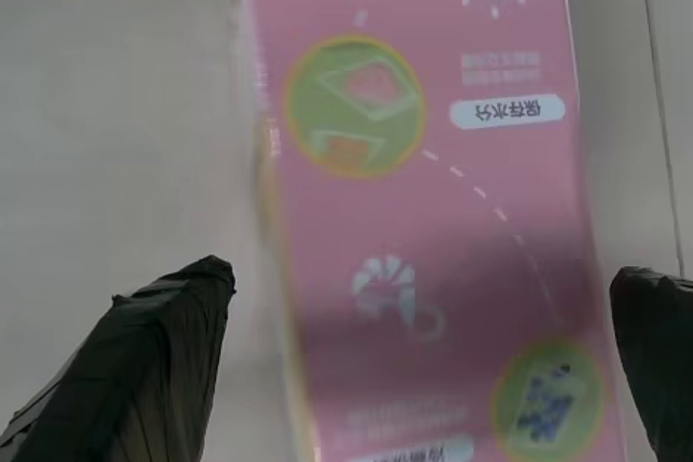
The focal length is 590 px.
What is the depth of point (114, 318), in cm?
7.3
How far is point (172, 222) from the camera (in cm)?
12.3
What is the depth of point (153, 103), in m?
0.12
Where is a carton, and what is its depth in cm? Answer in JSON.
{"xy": [427, 205], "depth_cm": 9.0}
